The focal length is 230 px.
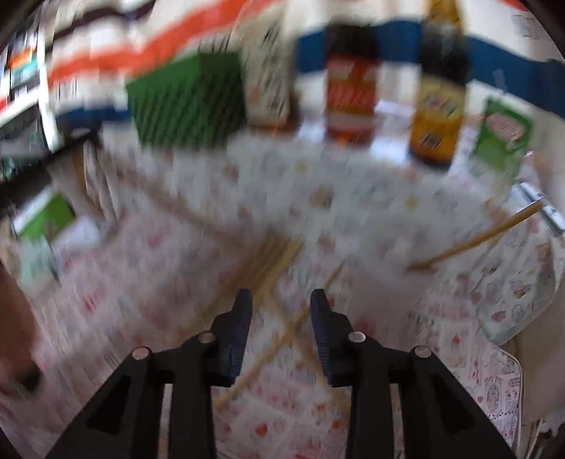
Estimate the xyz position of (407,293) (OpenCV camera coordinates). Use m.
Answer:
(0.107, 0.054, 0.165)

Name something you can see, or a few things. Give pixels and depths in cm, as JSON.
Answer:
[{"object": "green box", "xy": [189, 101], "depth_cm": 21.7}]

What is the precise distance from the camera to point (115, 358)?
182 millimetres

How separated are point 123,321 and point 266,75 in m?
0.357

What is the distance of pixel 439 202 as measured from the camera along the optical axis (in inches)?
7.75

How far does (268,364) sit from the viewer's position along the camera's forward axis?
0.643ft

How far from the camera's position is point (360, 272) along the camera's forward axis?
0.284 meters

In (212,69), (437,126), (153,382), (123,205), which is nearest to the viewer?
(153,382)

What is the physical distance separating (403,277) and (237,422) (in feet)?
0.649

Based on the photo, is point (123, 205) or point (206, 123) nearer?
point (206, 123)

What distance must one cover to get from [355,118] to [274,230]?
197 mm

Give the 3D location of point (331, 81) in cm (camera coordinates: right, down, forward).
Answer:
(5.3, -16.0, 19.8)

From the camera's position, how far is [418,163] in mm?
204

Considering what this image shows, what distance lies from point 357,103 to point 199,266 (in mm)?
289

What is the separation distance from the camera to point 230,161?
285 mm

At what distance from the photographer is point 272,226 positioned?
1.090 ft

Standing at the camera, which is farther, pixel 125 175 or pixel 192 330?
pixel 125 175

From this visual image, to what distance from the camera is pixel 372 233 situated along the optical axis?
267mm
